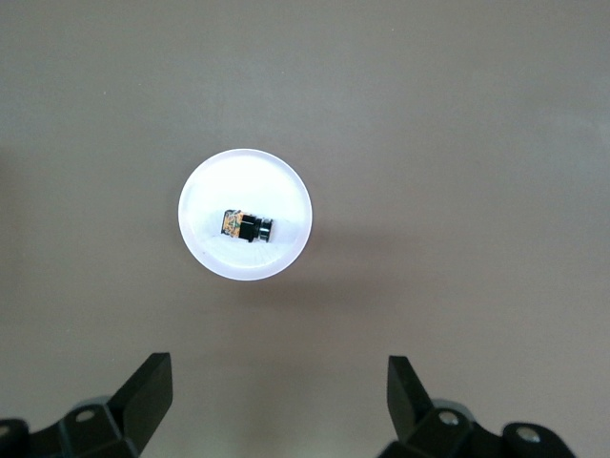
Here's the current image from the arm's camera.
Operator: Point column 311, row 364 is how far from the camera?
[A] 1.109 m
[B] 0.570 m
Robot: [B]
Operator: Determine whether point column 56, row 341 is located at a distance greater than 0.77 m from the camera.
[A] No
[B] Yes
Robot: [A]
Operator: Looking at this photo, what's the depth of point column 477, row 289?
[A] 0.563 m
[B] 0.954 m
[C] 0.197 m
[D] 0.333 m
Robot: [A]
Operator: Point column 56, row 341 and point column 311, row 364: distance?
[A] 0.120 m
[B] 0.215 m
[C] 0.384 m
Robot: [C]
Operator: Find the depth of point column 189, row 135.
[A] 0.718 m
[B] 1.018 m
[C] 0.358 m
[D] 0.507 m
Robot: [D]
Operator: Depth check: is point column 444, row 397 in front of point column 495, row 42 from the camera's point of view?
[A] No
[B] Yes
Robot: [A]
Operator: what is distance between point column 495, row 42 and point column 477, row 289
[A] 0.132 m
[B] 0.217 m
[C] 0.355 m
Robot: [C]
